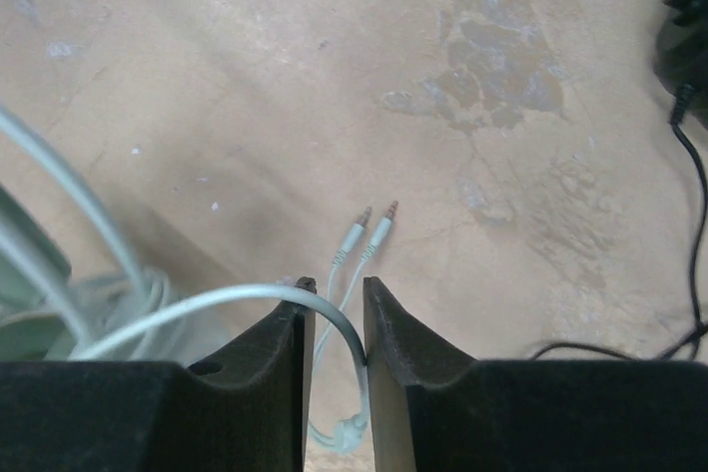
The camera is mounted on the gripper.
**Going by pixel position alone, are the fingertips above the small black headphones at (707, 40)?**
no

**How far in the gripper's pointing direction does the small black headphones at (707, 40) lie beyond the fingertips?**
5.0 inches

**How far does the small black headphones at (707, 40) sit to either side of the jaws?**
7.1 inches right

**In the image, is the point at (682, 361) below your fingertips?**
yes

